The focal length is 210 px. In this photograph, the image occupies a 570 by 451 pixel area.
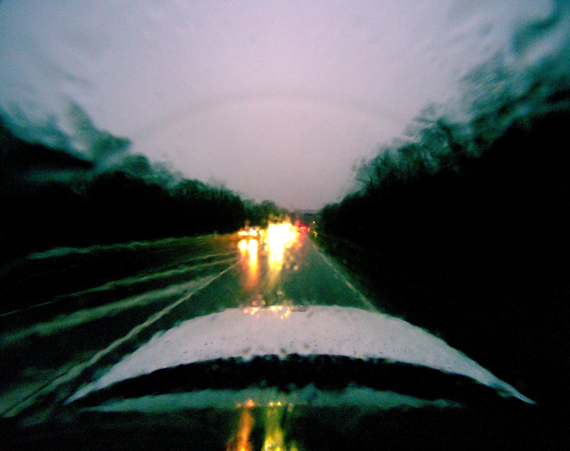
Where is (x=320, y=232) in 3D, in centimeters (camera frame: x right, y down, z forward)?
(388, 101, 2602)

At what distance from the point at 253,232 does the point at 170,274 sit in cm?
2054

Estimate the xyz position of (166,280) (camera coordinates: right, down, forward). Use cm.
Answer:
(-376, 170, 655)

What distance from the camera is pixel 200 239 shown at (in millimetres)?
25490

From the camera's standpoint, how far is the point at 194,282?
5.90 meters

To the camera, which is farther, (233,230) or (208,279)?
(233,230)

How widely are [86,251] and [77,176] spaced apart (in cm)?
613

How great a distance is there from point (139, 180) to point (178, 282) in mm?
21143

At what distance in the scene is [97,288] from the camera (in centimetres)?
554

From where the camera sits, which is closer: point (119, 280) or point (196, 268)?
point (119, 280)

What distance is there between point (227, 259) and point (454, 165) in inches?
409

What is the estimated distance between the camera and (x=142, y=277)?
6595 mm

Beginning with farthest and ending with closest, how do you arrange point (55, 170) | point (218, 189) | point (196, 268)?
point (218, 189), point (55, 170), point (196, 268)

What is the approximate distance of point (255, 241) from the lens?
27.6 metres

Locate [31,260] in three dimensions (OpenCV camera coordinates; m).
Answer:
(-15.91, 2.22, 13.18)

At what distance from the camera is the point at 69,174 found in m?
16.9

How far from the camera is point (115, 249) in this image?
18.2 meters

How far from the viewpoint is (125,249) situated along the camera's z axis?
16.4m

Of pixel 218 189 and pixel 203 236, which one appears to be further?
pixel 218 189

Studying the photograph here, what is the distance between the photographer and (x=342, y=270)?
23.5 feet

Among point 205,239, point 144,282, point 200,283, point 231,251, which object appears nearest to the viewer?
point 200,283

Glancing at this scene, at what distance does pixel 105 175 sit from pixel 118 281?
18363 mm

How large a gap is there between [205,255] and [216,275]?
5422 millimetres
